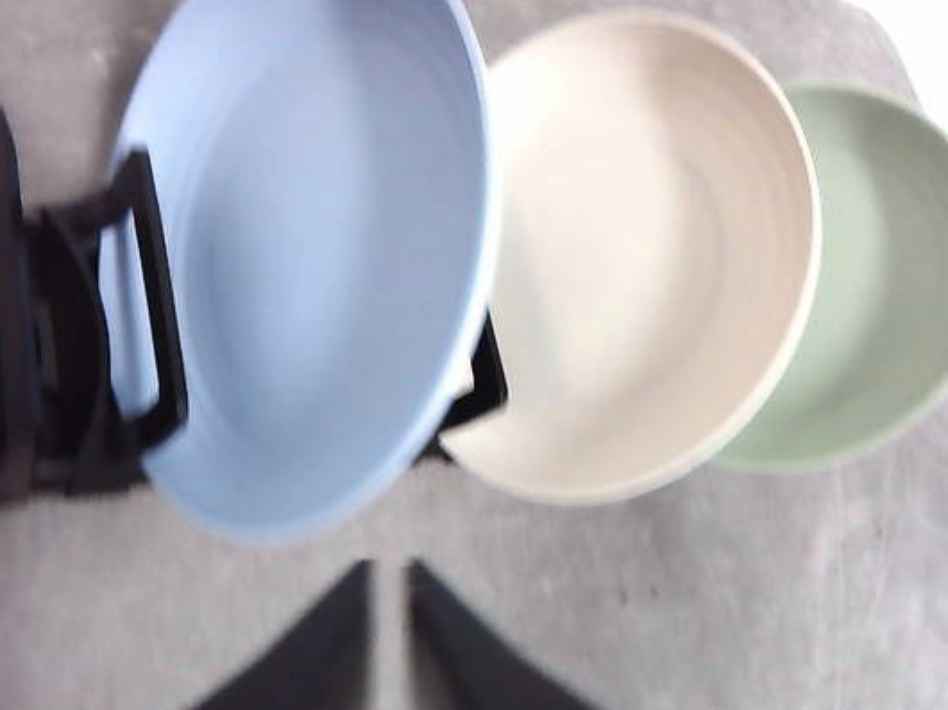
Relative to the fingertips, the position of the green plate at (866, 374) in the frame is higher.
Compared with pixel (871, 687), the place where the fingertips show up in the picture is higher.
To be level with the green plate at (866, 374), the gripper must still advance 27.6 centimetres.
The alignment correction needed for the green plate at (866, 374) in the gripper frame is 23.2 centimetres to the right and 4.7 centimetres down.
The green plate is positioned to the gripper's right.
